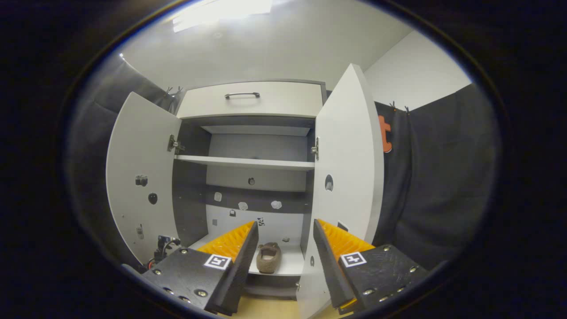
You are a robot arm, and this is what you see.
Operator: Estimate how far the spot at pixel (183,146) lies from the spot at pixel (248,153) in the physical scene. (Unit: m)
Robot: 0.313 meters
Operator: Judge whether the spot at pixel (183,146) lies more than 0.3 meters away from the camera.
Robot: yep
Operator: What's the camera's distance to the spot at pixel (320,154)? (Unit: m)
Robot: 0.351 meters
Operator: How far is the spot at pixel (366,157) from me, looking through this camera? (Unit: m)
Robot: 0.141 meters
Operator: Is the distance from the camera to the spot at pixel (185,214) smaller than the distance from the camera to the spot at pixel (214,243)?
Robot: nope
